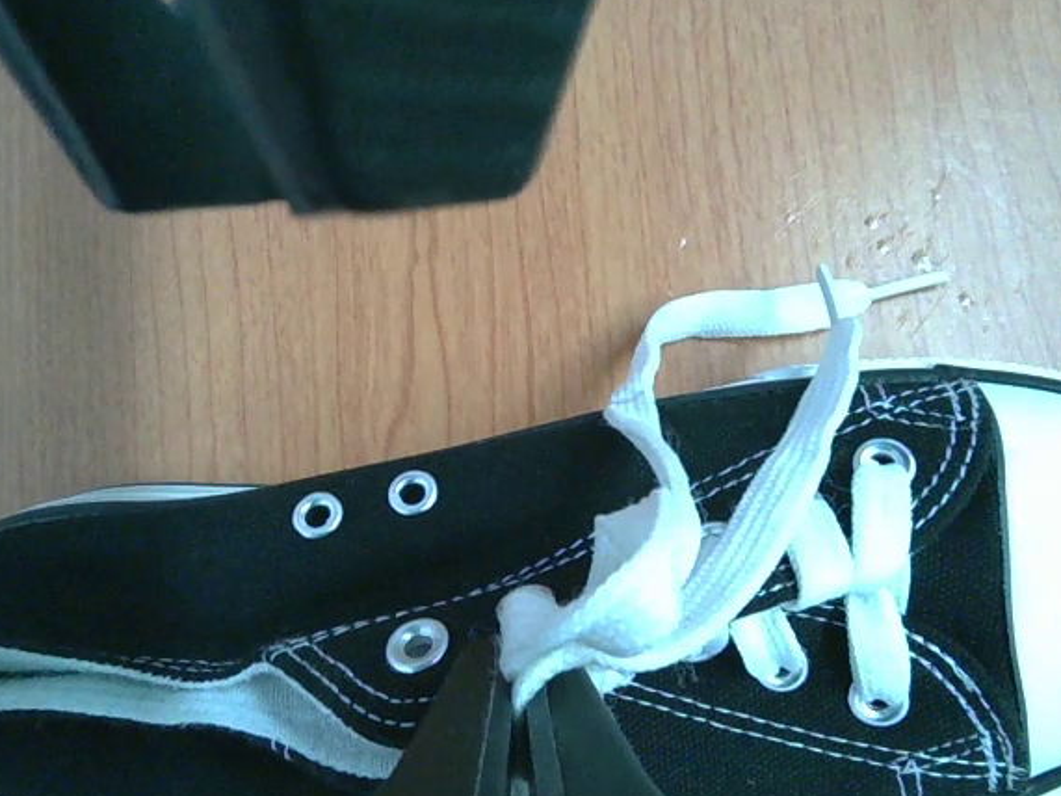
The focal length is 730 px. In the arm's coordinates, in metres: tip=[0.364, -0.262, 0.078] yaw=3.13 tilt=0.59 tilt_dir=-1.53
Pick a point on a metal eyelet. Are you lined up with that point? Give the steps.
Metal eyelet: at (417, 644)
Spot straight below the gripper: (520, 686)
Error right in the image ~ -0.016 m
Error up in the image ~ 0.003 m
Image right, in the arm's axes = (cos(yaw), sin(yaw)) = (cos(3.13), sin(3.13)) = (-1.000, 0.012)
Image up, in the arm's axes = (-sin(yaw), cos(yaw)) = (-0.012, -1.000)
Move = error right * image right + error up * image up = -0.016 * (-1.000, 0.012) + 0.003 * (-0.012, -1.000) = (0.016, -0.003) m
New position = tip + move = (0.364, -0.262) + (0.016, -0.003) = (0.380, -0.265) m
Length of the move = sqrt(0.016**2 + (-0.003)**2) = 0.016 m
Lined up (within 0.02 m)? 0.016 < 0.02, so yes
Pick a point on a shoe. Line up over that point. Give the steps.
Shoe: at (829, 579)
Spot straight below the gripper: (520, 686)
Error right in the image ~ 0.048 m
Error up in the image ~ 0.013 m
Image right, in the arm's axes = (cos(yaw), sin(yaw)) = (cos(3.13), sin(3.13)) = (-1.000, 0.012)
Image up, in the arm's axes = (-sin(yaw), cos(yaw)) = (-0.012, -1.000)
Move = error right * image right + error up * image up = 0.048 * (-1.000, 0.012) + 0.013 * (-0.012, -1.000) = (-0.048, -0.012) m
New position = tip + move = (0.364, -0.262) + (-0.048, -0.012) = (0.316, -0.274) m
Length of the move = sqrt((-0.048)**2 + (-0.012)**2) = 0.049 m
Lined up to begin with (within 0.02 m)? 0.049 >= 0.02, so no
